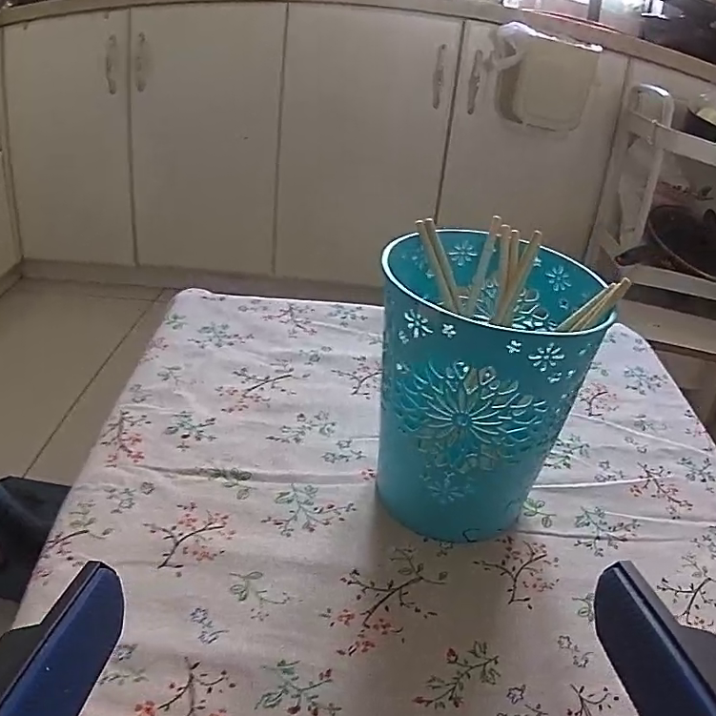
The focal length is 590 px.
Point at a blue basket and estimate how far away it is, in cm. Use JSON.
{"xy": [479, 399], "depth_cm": 28.5}
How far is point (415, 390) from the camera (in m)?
0.30
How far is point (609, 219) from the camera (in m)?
1.22
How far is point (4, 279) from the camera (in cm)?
138.9
